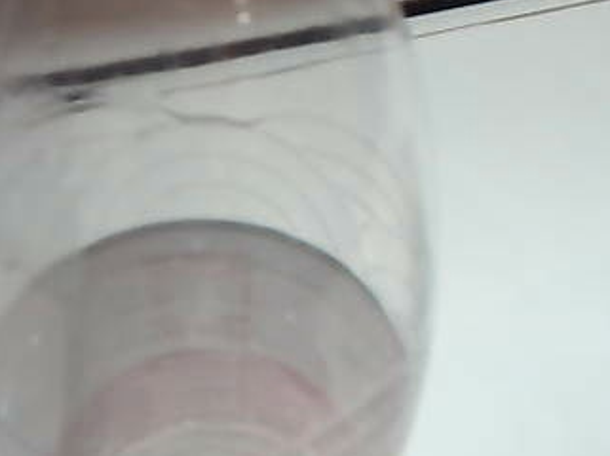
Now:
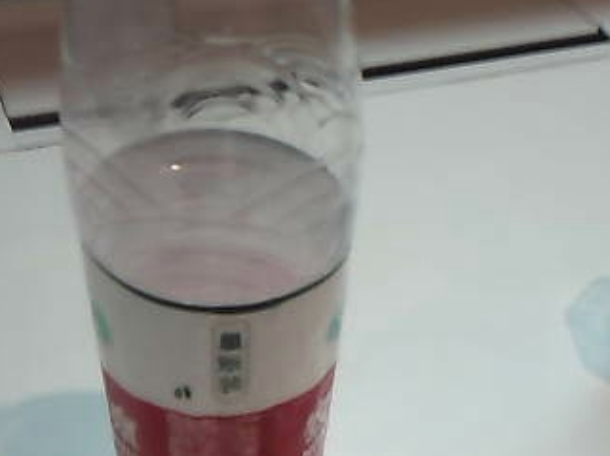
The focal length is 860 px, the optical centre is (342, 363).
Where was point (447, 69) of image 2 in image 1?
[492, 2]
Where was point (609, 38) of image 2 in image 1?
out of view
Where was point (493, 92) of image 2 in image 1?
[548, 32]
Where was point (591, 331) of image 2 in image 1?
out of view
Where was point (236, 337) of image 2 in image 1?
out of view
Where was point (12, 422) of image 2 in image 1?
out of view
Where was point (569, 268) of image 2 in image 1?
out of view
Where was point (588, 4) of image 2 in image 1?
out of view
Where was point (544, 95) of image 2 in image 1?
out of view
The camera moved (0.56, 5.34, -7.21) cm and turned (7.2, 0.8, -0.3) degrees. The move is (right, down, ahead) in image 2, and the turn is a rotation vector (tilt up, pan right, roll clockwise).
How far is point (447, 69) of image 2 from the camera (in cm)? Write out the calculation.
In image 1: (492, 2)
Lens distortion: small
Corrected for the turn = (492, 2) rotated by (-7.2, -0.8, 0.3) degrees = (475, 125)
Disparity in y = 125 − 69 = 56 px
Pixels from centre = 125 − 363 = -238 px
Depth = (focal length × move down − pixels from centre × move ahead) / disparity = (860 × 5.34 − (-238) × (-7.21)) / 56 = (4592.4 − 1715.98) / 56 = 2876.42 / 56 = 51.4 cm
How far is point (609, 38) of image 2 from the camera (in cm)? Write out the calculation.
In image 1: out of view, so can't triangulate
Depth by eye ≈ 56.0 cm
